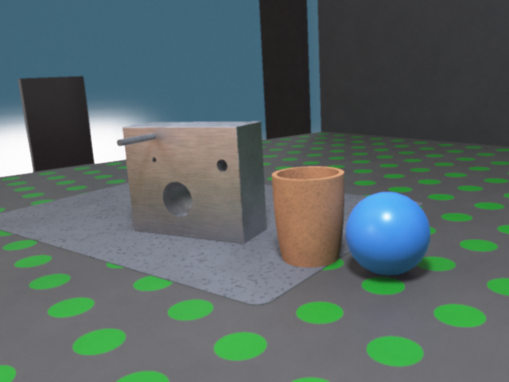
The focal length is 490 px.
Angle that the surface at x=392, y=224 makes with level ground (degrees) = 62
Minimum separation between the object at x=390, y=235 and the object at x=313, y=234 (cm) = 0.8
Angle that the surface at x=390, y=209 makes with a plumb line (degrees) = 51
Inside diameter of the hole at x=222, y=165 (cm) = 1.0
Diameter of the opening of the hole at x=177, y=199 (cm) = 3.2
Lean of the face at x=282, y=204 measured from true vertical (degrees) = 2
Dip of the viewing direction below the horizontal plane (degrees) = 13
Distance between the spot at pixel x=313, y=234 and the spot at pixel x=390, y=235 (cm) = 5.9
